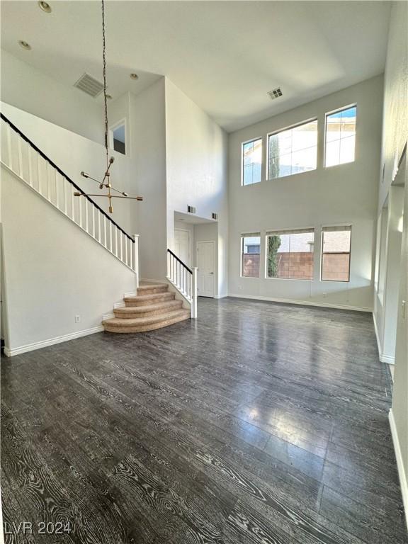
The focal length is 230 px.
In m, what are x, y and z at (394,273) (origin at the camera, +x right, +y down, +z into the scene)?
(2.54, 0.02, 3.02)

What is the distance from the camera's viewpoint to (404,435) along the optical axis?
1501 millimetres

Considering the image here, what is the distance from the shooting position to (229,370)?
9.69 feet

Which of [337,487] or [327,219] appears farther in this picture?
[327,219]

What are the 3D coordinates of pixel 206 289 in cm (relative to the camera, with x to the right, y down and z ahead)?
(9, 65, 843)

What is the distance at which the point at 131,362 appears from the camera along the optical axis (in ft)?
10.5

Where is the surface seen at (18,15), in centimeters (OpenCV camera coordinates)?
(-334, -460, 406)

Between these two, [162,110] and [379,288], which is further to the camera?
[162,110]

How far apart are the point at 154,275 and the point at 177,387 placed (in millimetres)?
3930

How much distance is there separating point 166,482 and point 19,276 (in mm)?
3495

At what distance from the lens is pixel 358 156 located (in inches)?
233

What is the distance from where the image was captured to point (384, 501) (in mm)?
1384

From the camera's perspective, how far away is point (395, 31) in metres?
3.18

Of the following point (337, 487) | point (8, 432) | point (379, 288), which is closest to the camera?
point (337, 487)

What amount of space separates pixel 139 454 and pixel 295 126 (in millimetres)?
8520

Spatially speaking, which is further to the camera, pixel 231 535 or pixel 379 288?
pixel 379 288

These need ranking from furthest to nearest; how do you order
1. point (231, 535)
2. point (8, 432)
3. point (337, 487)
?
point (8, 432) → point (337, 487) → point (231, 535)

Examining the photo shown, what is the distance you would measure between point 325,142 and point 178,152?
13.8 ft

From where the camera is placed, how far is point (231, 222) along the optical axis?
27.6 feet

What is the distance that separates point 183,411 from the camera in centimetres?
216

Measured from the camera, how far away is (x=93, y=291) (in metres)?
4.41

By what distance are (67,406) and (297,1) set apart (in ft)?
22.4

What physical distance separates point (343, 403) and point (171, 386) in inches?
71.3
